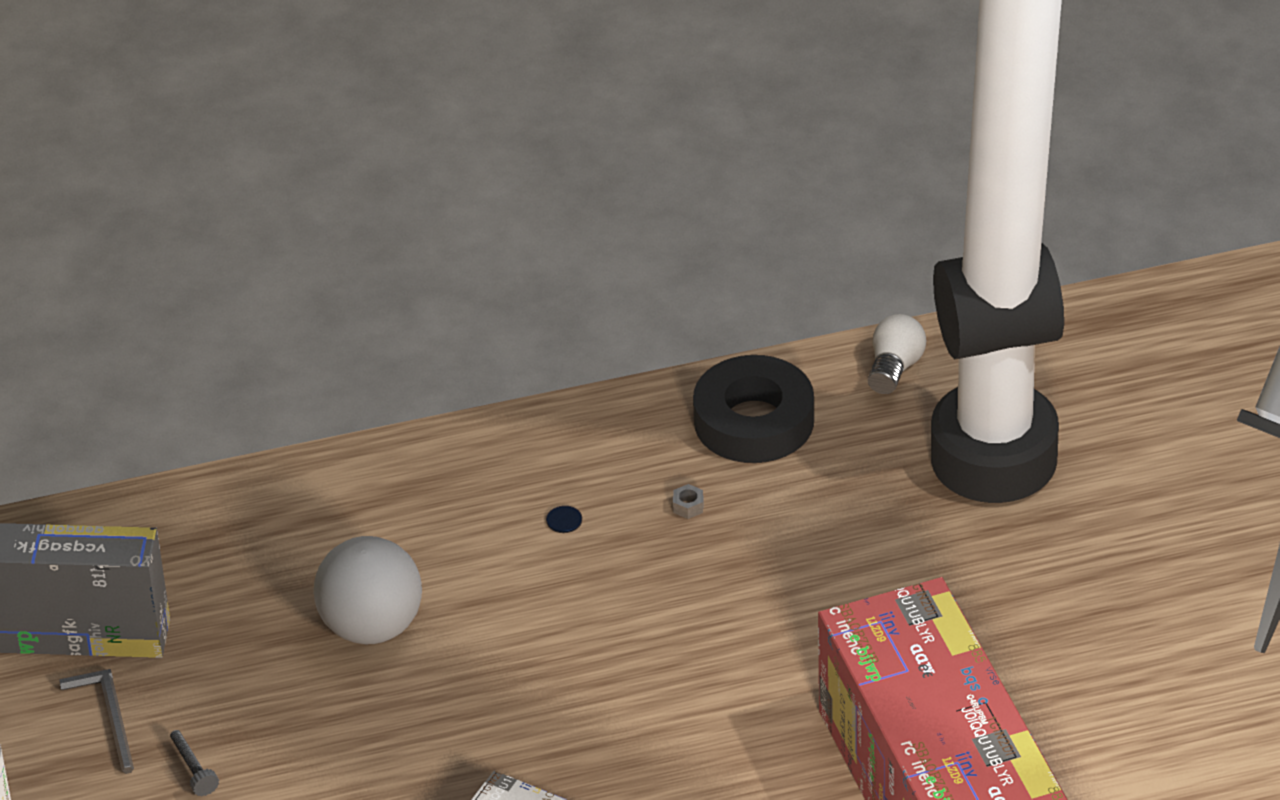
**Question:** Estimate how far from the lens the nut at (685, 496) is. Reply in plain English.
**Answer:** The nut at (685, 496) sits 2.53 metres from the camera.

**Question:** Estimate how far from the lens pixel (843, 529) is. Reply in plain English.
**Answer:** Pixel (843, 529) sits 2.52 metres from the camera.

**Question:** Estimate how far from the lens the ball at (367, 590) is. Reply in plain English.
**Answer:** The ball at (367, 590) sits 2.43 metres from the camera.

**Question:** Estimate how far from the lens the bulb at (895, 351) is. Reply in plain English.
**Answer:** The bulb at (895, 351) sits 2.58 metres from the camera.

**Question:** Estimate how far from the lens pixel (1046, 216) is. Reply in plain English.
**Answer:** Pixel (1046, 216) sits 3.64 metres from the camera.

